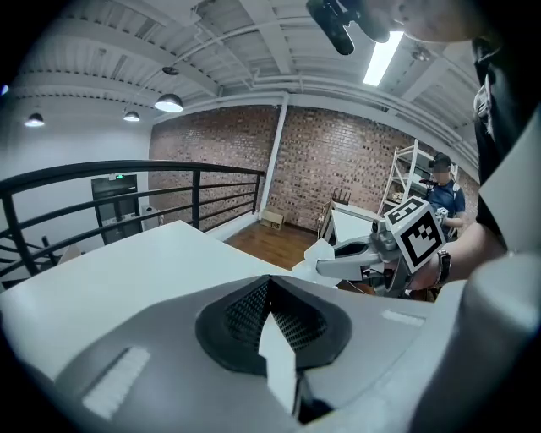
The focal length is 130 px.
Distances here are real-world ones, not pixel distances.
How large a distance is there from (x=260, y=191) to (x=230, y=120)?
189.3 centimetres

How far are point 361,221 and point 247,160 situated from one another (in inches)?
96.05

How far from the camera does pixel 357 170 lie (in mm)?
1975

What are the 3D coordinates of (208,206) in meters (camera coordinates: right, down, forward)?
(-1.728, -0.195, 3.300)

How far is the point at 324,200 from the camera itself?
2.311 meters

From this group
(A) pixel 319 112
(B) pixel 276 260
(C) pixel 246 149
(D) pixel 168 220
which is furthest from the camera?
(D) pixel 168 220

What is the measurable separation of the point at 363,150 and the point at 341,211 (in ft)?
4.195

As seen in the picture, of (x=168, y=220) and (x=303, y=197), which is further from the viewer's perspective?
(x=168, y=220)

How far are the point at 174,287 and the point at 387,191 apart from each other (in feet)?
9.414

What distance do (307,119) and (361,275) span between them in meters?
2.713

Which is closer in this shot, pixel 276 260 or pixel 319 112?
pixel 276 260

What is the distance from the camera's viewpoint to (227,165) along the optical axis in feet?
9.307

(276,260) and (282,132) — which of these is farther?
(282,132)

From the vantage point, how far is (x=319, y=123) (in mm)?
1989

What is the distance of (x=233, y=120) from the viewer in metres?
2.526

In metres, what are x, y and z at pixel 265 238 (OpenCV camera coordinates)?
(-0.089, 0.395, 2.053)

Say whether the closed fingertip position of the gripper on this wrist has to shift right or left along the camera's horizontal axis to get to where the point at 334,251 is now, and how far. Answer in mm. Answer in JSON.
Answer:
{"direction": "right", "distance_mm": 102}

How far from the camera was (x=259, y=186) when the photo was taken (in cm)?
265.0

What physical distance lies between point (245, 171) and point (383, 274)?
2.044m

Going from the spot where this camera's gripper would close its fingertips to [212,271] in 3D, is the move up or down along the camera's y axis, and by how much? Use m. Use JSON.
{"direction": "down", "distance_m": 0.088}

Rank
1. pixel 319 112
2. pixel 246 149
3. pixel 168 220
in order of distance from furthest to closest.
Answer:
pixel 168 220 → pixel 246 149 → pixel 319 112

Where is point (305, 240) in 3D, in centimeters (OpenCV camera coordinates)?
(62.2, 48.7, 225.2)

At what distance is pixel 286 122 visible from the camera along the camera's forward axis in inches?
85.73

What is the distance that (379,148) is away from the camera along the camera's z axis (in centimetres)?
174.1

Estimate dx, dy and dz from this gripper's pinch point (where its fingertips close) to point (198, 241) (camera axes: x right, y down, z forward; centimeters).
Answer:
(-24.1, 3.5, 26.1)

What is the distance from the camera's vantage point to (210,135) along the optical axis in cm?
281.8

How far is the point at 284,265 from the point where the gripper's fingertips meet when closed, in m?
1.571
